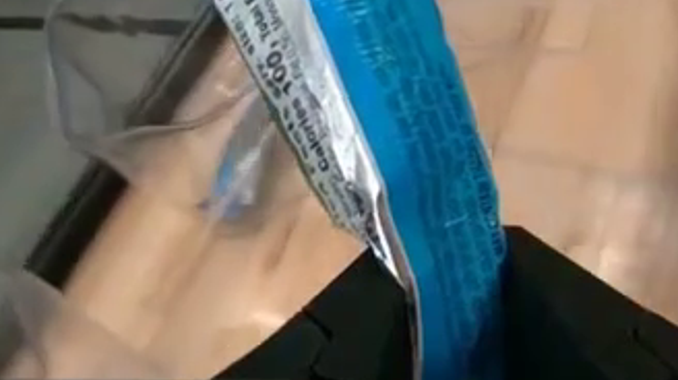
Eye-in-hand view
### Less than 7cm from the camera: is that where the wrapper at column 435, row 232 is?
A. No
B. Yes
A

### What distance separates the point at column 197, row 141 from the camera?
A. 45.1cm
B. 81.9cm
A

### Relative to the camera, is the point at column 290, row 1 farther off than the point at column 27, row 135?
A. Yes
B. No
B

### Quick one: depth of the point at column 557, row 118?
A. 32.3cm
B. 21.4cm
A

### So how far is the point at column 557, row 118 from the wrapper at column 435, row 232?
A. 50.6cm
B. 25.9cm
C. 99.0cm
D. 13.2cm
B

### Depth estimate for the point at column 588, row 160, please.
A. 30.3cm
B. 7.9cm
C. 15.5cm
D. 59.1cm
A

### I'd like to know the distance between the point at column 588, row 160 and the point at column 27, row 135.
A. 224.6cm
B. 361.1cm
A

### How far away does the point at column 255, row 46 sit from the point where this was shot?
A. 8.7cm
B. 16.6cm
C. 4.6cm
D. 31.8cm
A

